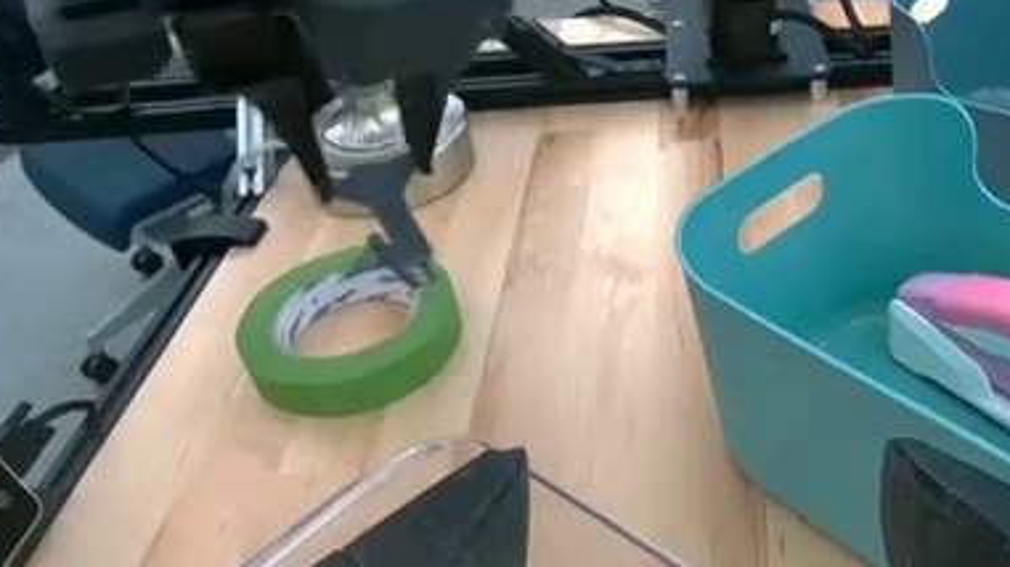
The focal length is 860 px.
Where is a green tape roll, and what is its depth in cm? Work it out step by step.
Location: (348, 385)
Endpoints: (243, 358), (454, 306)
Size in the image = √((454 − 243)² + (358 − 306)²) = 217 px
Physical size ≈ 11.3 cm
Distance from the camera = focal length × physical size ÷ size in the image = 860 × 11.3 ÷ 217 = 44.8 cm
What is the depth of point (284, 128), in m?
0.311
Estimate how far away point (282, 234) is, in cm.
58.6
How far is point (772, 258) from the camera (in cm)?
40.3
